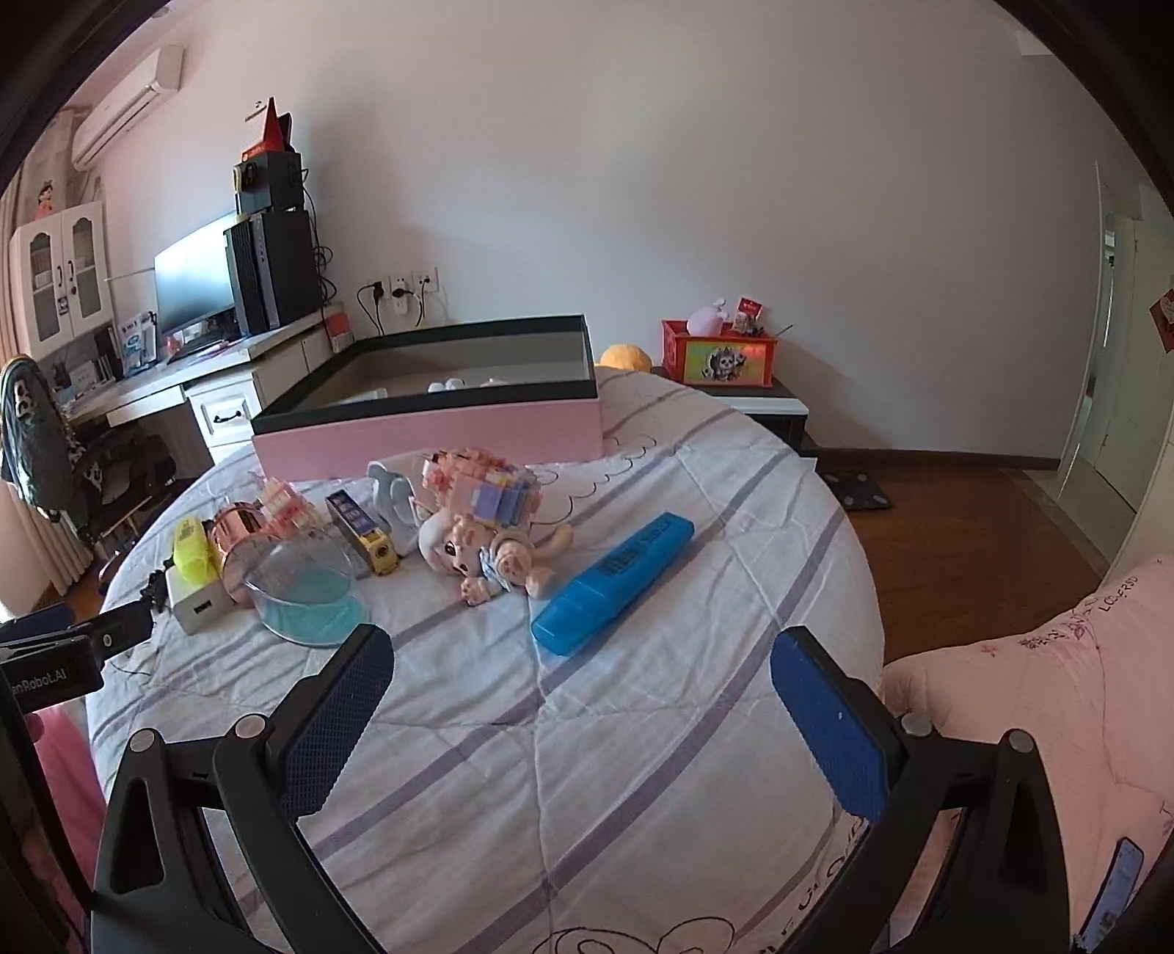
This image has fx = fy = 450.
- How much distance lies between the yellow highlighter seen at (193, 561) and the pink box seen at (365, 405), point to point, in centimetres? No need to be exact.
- 16 centimetres
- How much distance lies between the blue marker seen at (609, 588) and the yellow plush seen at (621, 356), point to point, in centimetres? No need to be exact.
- 109 centimetres
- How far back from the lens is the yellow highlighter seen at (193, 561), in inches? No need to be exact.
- 7 inches
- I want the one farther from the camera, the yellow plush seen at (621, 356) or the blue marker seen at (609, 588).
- the yellow plush
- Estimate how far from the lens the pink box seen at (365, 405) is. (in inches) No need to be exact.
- 11 inches
